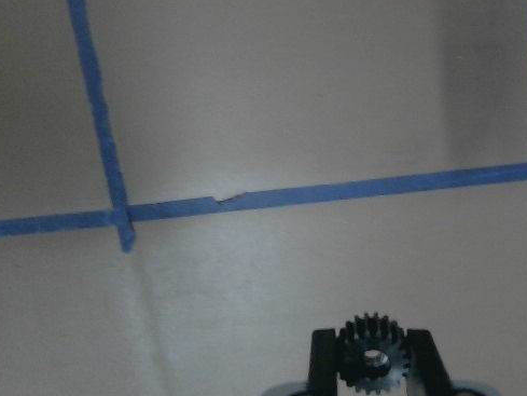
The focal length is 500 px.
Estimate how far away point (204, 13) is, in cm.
26.5
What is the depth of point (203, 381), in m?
0.311
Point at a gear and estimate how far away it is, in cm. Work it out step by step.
Position in the image: (371, 342)
Opposite edges: (373, 315), (373, 391)
Size in pixels = 391 - 315 = 76 px
Real size: about 2.1 cm
Distance = focal length * real size / size in pixels = 500 * 2.1 / 76 = 13.8 cm
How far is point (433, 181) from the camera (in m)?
0.281
